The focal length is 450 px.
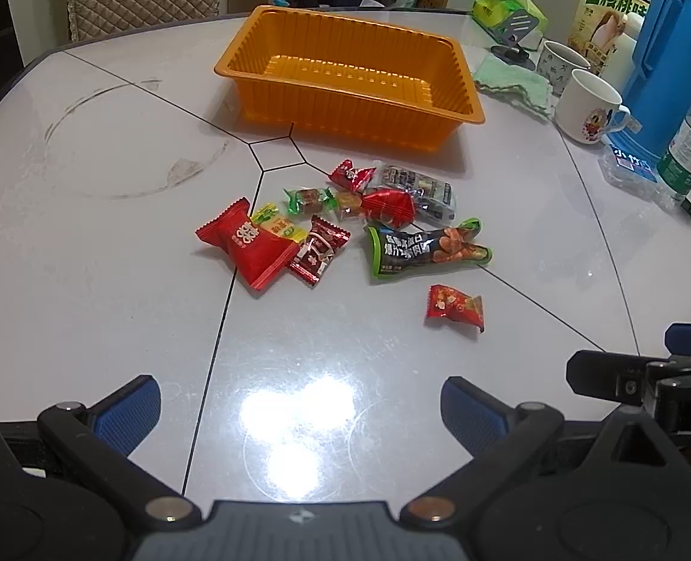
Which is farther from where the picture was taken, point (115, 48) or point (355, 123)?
point (115, 48)

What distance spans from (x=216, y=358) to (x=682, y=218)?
25.69 inches

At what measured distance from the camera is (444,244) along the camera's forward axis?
0.363 metres

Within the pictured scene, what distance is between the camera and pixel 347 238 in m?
0.363

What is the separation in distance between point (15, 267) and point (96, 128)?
0.640 ft

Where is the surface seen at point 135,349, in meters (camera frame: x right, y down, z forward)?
(-0.148, 0.050, 0.291)

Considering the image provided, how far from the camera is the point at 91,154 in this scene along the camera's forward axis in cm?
39.4

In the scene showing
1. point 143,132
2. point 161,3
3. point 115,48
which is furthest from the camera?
point 161,3

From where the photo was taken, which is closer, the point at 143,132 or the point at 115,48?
the point at 143,132

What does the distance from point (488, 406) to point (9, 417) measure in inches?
12.04

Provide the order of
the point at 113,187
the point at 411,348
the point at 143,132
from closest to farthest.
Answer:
the point at 411,348 < the point at 113,187 < the point at 143,132

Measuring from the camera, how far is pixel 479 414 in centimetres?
11.5

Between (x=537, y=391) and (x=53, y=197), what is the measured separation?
0.461 meters

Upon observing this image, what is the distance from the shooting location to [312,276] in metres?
0.346

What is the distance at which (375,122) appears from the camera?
44.8 cm

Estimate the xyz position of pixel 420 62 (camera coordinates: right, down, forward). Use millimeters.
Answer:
(108, -295, 554)

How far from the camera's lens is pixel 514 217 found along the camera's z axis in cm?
44.1

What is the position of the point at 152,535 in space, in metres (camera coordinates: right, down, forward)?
(-0.027, 0.037, 0.053)

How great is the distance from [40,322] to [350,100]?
1.138ft

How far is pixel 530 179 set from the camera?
486 mm

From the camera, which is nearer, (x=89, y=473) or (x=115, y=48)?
(x=89, y=473)

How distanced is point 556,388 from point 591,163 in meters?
0.367

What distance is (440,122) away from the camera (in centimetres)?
43.5
